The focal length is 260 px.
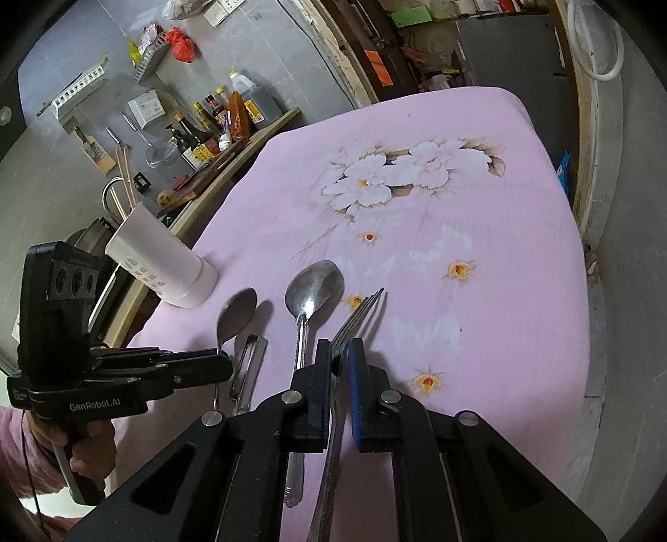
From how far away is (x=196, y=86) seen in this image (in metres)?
0.715

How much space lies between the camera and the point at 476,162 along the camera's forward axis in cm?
18.3

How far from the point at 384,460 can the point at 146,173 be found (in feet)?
3.837

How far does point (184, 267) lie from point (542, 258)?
0.316 metres

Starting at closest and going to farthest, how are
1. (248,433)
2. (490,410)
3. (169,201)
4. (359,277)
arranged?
(248,433)
(490,410)
(359,277)
(169,201)

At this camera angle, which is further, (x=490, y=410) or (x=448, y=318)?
(x=448, y=318)

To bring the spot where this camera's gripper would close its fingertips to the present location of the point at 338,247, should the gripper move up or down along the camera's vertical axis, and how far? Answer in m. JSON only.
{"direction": "up", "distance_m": 0.063}

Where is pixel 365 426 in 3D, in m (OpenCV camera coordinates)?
(0.009, 0.044, 0.068)

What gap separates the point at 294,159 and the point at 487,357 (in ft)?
1.264

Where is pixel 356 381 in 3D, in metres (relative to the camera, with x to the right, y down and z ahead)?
(0.008, 0.036, 0.088)

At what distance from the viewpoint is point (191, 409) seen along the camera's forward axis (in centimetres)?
16.2

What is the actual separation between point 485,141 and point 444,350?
0.212 metres

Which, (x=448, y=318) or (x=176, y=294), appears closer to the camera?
(x=448, y=318)

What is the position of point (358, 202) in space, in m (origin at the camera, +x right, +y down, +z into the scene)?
(0.021, -0.072, 0.226)

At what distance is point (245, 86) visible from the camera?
0.627 meters

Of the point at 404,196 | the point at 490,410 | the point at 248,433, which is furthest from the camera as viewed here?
the point at 404,196

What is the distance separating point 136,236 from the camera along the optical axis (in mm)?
196

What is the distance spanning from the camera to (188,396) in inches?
6.73

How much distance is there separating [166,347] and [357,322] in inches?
9.46

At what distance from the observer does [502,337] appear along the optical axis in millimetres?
103

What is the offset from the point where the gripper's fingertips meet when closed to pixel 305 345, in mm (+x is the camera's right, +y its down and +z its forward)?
(-19, 3, 23)

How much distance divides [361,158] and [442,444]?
0.962 ft

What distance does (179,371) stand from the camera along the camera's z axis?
0.427 ft

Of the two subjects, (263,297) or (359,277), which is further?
(263,297)

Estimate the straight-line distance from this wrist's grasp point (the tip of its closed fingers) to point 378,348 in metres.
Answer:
0.022

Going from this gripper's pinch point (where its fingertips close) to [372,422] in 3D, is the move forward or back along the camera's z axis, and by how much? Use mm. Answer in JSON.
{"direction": "back", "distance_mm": 59}

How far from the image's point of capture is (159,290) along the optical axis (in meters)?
0.264
